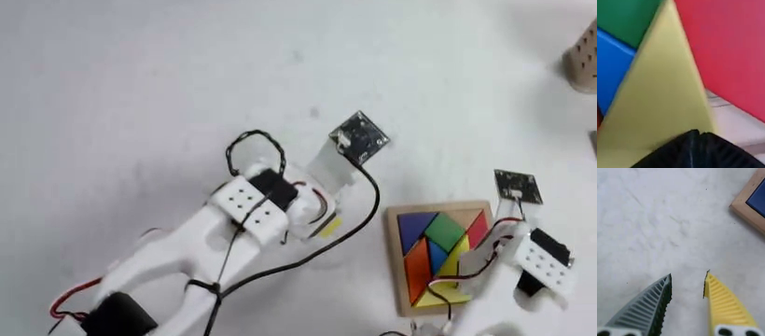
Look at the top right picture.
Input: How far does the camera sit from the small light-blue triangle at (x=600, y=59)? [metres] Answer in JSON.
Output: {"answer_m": 0.116}
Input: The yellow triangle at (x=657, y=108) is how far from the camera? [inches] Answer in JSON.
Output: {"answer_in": 4.8}
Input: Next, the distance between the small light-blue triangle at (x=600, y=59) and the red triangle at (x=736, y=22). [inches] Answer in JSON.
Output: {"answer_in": 1.9}
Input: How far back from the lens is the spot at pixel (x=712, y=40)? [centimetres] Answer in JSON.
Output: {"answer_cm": 10.9}
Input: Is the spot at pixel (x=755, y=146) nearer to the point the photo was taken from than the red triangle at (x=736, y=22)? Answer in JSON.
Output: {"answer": false}
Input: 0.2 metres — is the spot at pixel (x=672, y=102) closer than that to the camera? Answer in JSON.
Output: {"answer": true}
